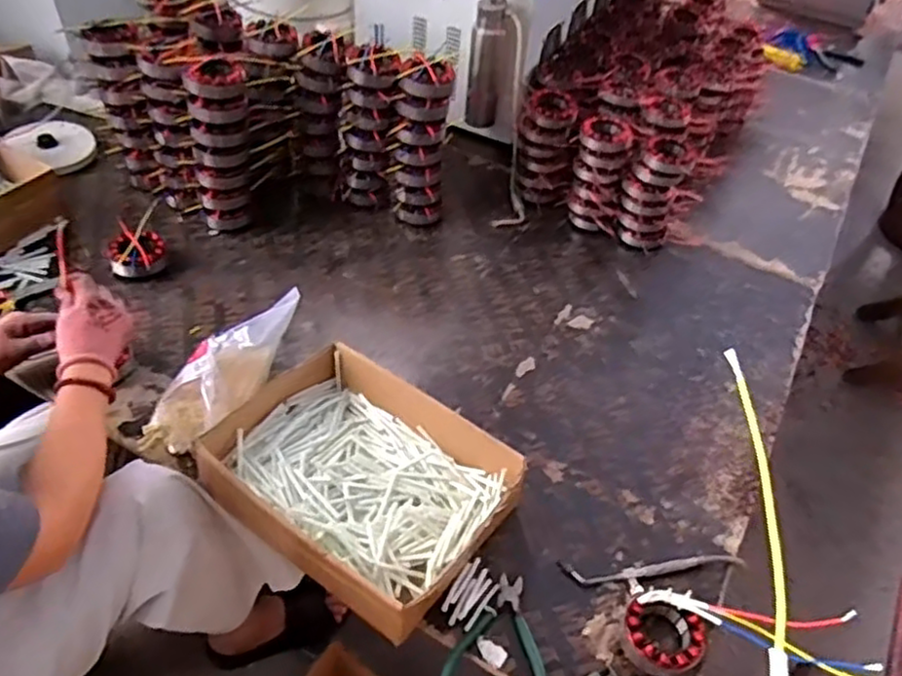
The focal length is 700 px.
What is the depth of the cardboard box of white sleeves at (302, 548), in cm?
83.6
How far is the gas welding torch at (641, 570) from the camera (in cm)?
83.4
